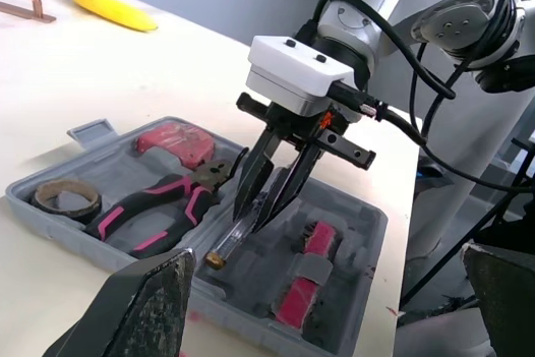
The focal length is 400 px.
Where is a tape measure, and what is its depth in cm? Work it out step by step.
Position in the image: (175, 140)
Edges: (144, 132), (214, 155)
Apparent size = √((214 - 144)² + (155 - 132)²) = 74 px
Actual size ≈ 6.1 cm
Depth = focal length · actual size / apparent size = 400 · 6.1 / 74 = 33.0 cm
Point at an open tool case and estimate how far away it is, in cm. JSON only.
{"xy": [261, 325], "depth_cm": 21.7}
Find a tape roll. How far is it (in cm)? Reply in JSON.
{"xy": [67, 196], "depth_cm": 24.5}
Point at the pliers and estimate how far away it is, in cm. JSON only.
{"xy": [142, 200], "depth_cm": 26.9}
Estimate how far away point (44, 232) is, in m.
0.23
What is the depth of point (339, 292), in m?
0.27
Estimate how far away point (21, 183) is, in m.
0.24
